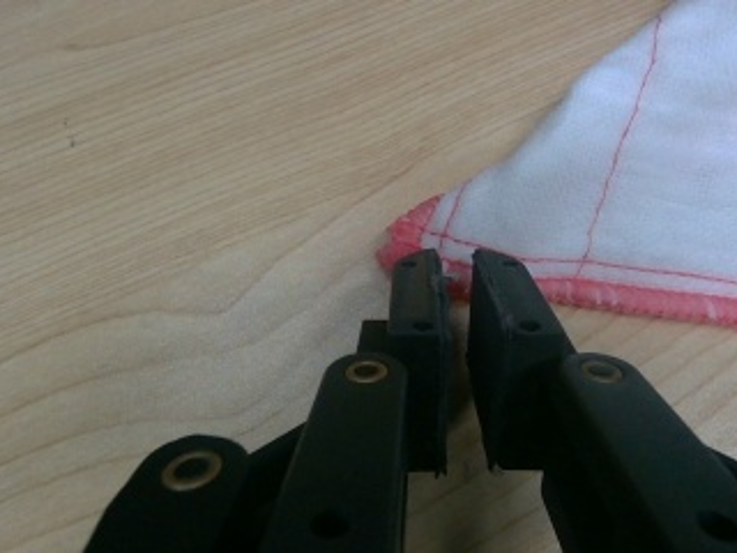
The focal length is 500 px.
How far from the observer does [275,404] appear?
112 millimetres

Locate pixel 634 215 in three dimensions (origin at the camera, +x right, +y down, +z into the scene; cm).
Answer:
(6.4, -1.5, 11.5)

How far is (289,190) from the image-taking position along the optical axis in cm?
13.4

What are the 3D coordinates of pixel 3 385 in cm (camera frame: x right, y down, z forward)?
(-8.6, 2.6, 12.5)

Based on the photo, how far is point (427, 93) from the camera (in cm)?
13.9

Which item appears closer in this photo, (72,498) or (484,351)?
(484,351)

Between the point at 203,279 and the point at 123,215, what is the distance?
0.032 metres

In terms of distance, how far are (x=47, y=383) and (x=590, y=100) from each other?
0.504 feet

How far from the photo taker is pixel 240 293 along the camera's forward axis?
0.124 meters

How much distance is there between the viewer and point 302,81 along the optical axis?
0.484 feet

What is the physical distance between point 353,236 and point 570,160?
0.191ft

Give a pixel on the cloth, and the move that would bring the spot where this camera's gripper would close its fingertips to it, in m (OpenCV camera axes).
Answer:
(726, 148), offset (0.071, -0.040, 0.005)

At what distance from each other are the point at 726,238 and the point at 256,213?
4.51 inches

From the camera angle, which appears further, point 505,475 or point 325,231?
point 325,231

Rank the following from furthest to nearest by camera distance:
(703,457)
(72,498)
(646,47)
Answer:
1. (646,47)
2. (72,498)
3. (703,457)

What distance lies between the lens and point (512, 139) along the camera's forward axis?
0.129 m

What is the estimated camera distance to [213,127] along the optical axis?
0.146 meters

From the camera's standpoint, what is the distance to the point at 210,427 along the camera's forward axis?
11.3 cm
